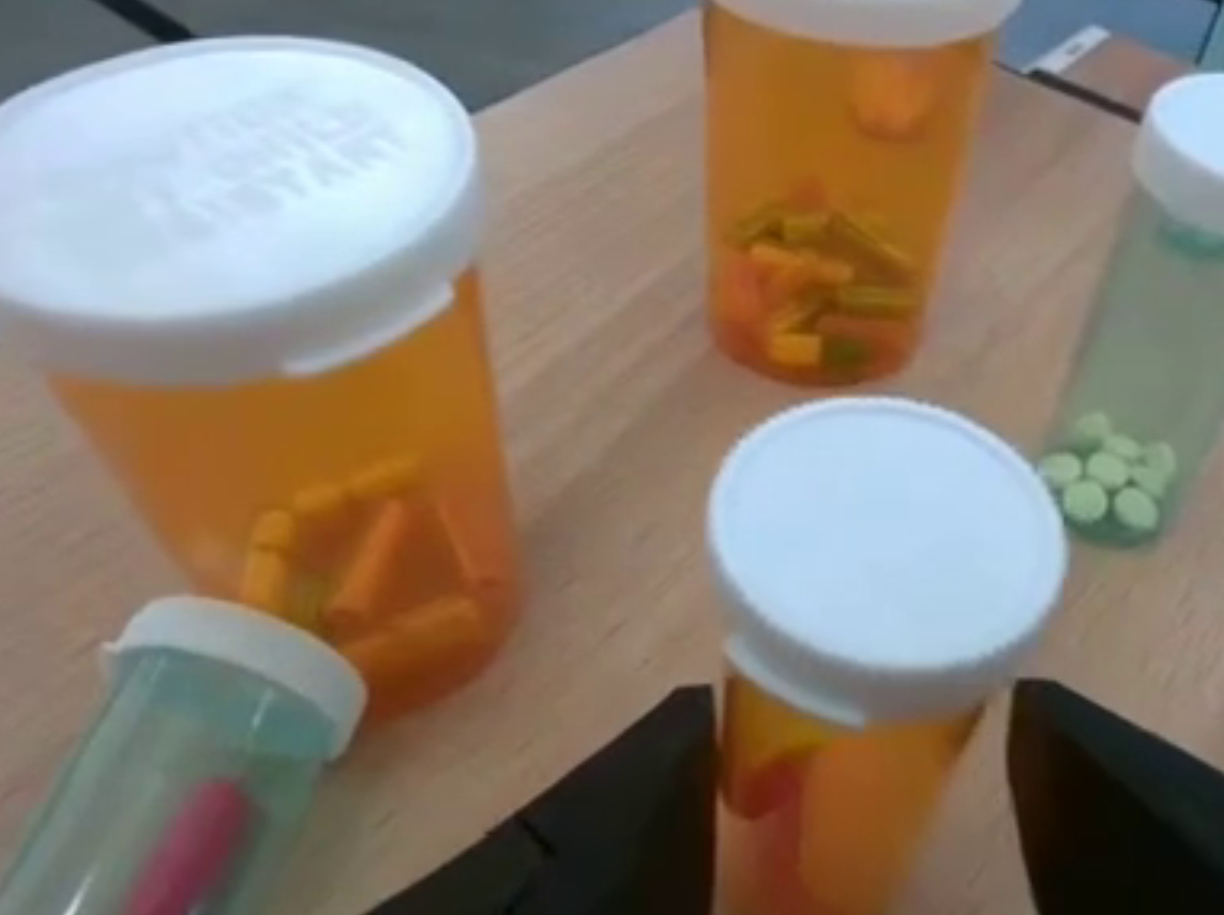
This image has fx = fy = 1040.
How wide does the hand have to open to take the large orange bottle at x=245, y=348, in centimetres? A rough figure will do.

roughly 4 centimetres

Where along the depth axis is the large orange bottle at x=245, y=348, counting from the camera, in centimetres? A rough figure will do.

roughly 8 centimetres

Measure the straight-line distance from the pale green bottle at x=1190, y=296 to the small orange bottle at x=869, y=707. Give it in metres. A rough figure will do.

roughly 0.08 metres

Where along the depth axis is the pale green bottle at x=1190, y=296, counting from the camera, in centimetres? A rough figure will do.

roughly 12 centimetres

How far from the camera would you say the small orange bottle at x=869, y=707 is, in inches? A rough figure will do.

roughly 3 inches

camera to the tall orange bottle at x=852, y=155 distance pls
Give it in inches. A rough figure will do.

roughly 6 inches

